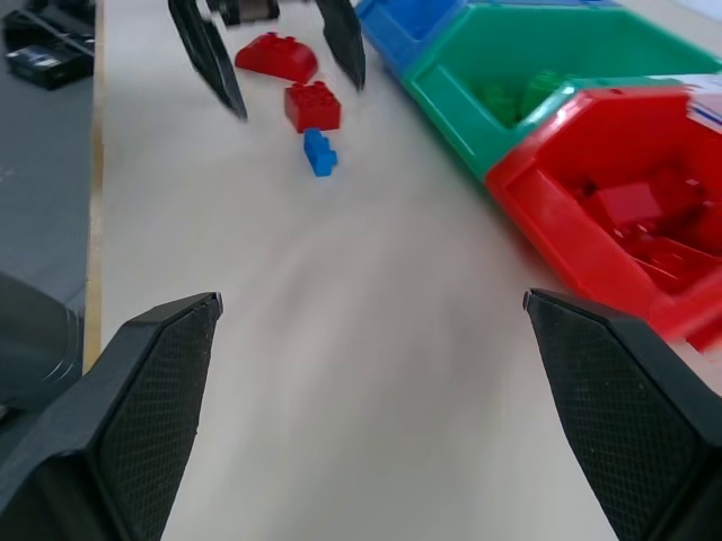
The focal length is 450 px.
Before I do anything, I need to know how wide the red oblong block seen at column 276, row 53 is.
about 1.2 inches
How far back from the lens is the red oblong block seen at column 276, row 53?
about 13.6 inches
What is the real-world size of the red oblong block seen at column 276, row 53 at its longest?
about 2.3 inches
